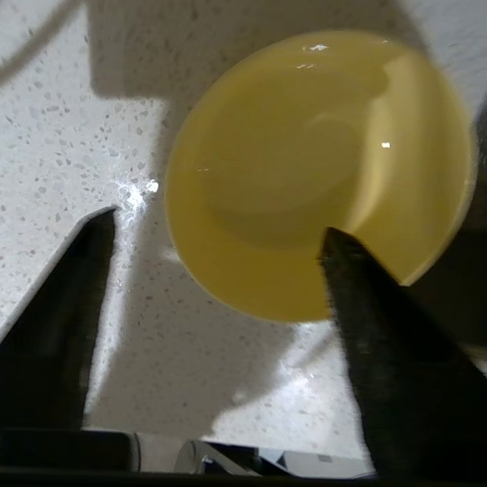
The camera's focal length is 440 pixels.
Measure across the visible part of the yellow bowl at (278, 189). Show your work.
Physical size ≈ 13.0 cm
Endpoints: (170, 234), (468, 112)
Size in pixels = sqrt((468 - 170)^2 + (234 - 112)^2) = 322 px
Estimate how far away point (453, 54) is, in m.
0.204
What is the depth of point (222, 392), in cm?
29.6
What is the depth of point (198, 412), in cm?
30.3
